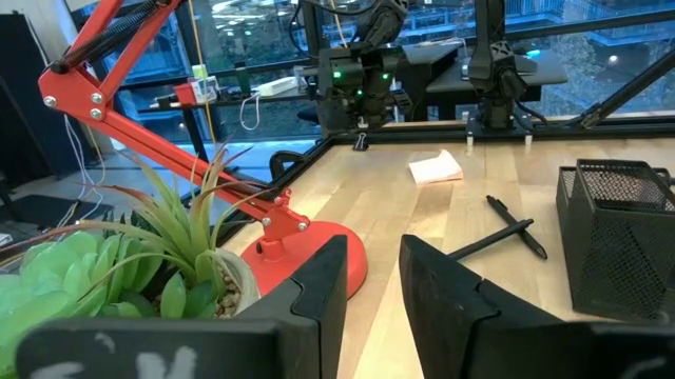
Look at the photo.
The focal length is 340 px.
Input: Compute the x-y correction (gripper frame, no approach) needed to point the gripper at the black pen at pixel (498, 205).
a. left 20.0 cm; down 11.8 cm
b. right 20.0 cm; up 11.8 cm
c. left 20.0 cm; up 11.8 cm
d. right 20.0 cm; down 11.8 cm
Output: d
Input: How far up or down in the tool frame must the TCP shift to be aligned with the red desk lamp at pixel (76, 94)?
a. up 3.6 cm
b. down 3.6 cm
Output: a
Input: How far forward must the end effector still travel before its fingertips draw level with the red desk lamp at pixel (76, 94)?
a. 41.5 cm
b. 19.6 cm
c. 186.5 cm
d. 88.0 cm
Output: b
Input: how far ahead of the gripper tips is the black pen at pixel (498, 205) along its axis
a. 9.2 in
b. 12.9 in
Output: b
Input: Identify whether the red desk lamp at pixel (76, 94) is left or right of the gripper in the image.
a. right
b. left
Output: b
